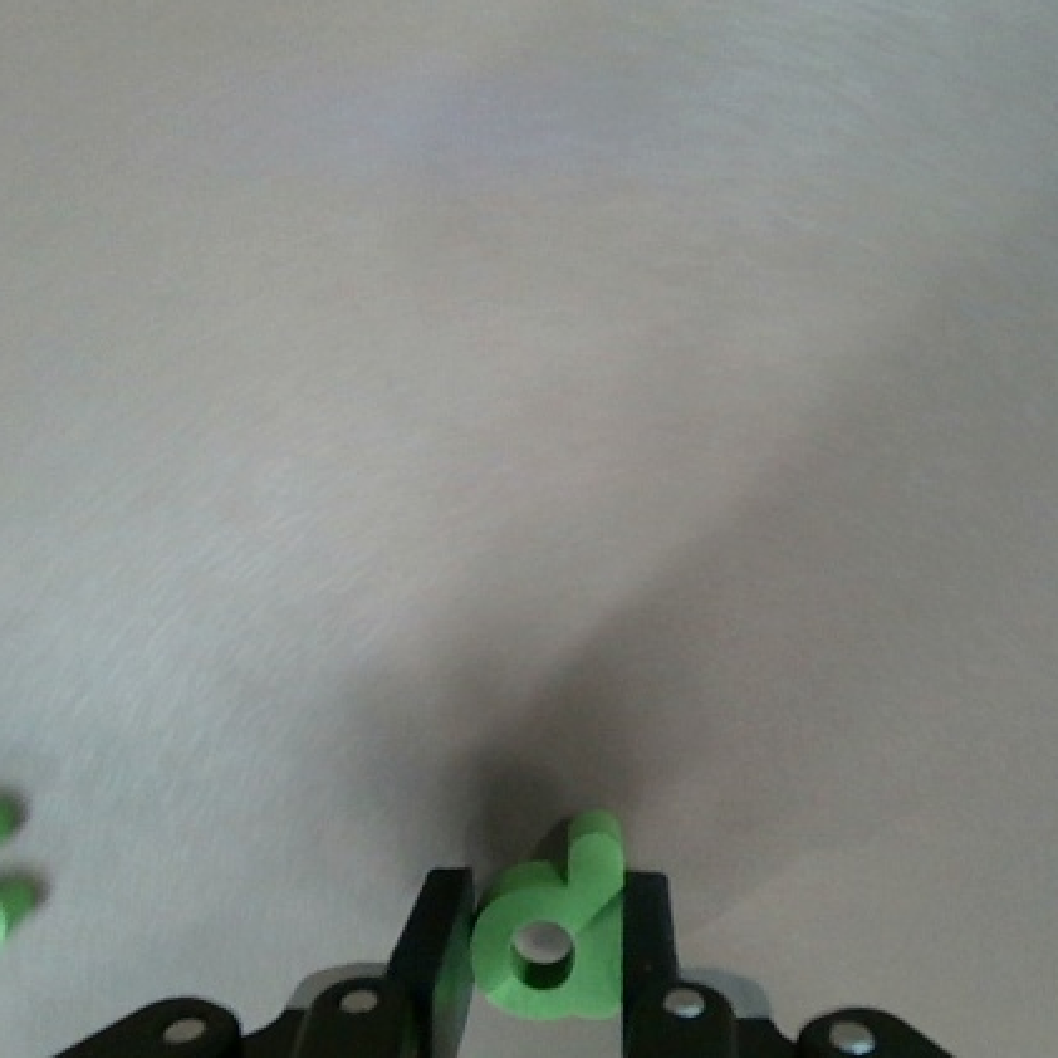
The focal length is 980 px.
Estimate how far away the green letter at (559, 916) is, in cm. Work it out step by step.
True size ≈ 2.3 cm
Endpoints: (476, 916), (621, 916)
Size in the image = 621 - 476 = 145 px
Distance from the camera = focal length × true size / size in the image = 980 × 2.3 / 145 = 15.5 cm
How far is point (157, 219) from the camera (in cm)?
13.9
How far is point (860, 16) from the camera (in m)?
0.14
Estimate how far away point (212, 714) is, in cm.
15.5
